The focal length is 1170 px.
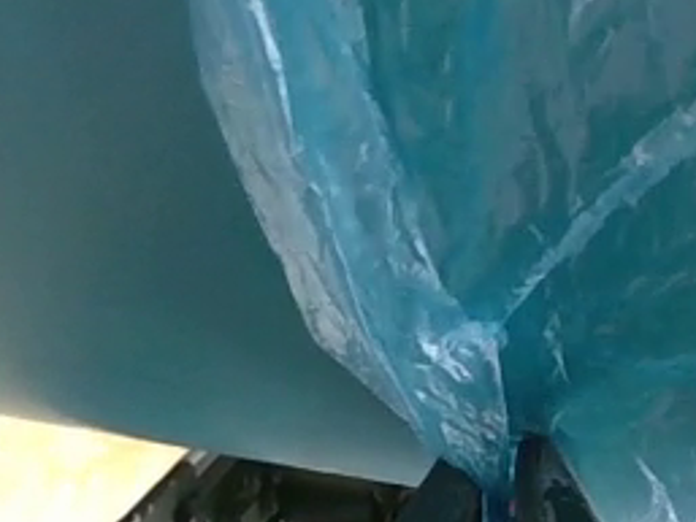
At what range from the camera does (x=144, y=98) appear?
0.147 metres

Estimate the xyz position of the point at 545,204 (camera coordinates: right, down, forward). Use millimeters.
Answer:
(20, -6, 115)

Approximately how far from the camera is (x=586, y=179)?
0.113 m

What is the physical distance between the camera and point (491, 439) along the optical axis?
0.122 meters

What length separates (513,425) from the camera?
0.126 m

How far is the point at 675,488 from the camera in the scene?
0.406 ft

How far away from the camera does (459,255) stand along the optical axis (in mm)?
120

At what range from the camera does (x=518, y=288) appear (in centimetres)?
11.8

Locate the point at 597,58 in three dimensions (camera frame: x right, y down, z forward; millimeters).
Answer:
(24, -19, 109)

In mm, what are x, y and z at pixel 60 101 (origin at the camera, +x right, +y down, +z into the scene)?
(-35, -19, 151)

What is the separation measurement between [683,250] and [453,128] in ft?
0.086

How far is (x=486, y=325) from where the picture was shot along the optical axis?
119 mm

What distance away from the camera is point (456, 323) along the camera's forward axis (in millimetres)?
120
